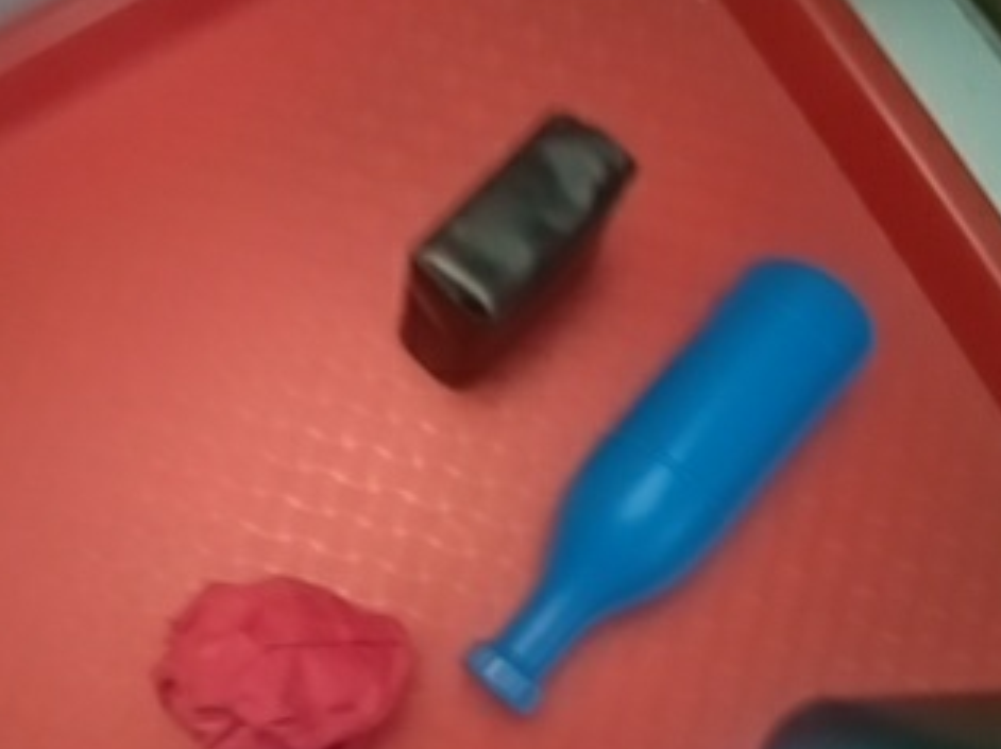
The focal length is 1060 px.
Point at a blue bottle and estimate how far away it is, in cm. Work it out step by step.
Location: (667, 479)
Edges: (497, 693), (833, 279)
Size in the image = √((833 − 497)² + (693 − 279)²) = 533 px
Real size ≈ 11.0 cm
Depth = focal length × real size / size in the image = 1060 × 11.0 / 533 = 21.9 cm
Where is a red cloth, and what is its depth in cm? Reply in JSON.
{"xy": [285, 677], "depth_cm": 19.2}
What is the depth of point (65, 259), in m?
0.25
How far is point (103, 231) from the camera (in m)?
0.25
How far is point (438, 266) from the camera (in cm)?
20.5
